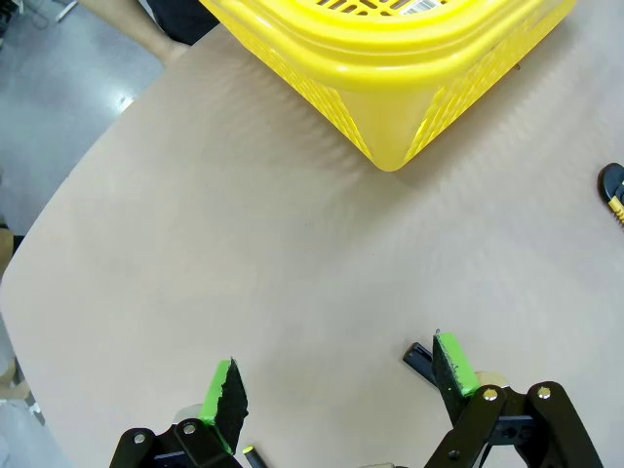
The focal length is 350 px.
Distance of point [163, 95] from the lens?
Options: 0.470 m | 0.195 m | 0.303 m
0.303 m
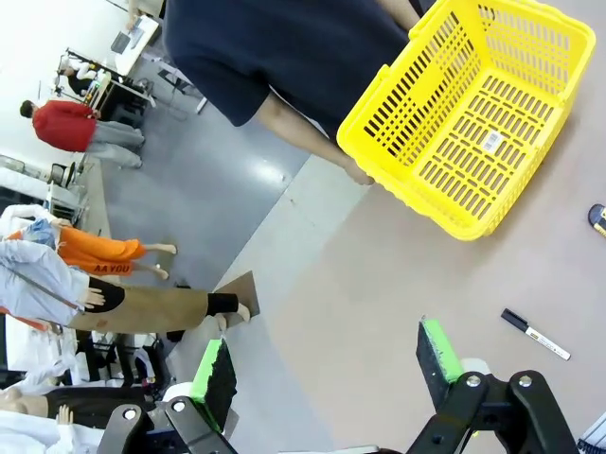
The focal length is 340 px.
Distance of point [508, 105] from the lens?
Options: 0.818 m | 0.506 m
0.506 m
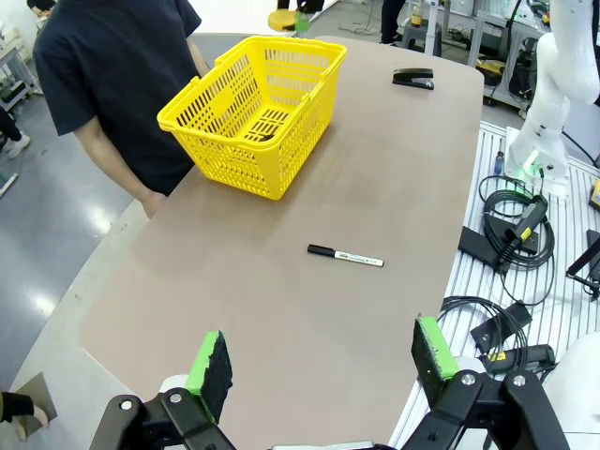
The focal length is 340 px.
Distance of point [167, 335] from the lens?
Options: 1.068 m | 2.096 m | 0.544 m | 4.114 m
0.544 m
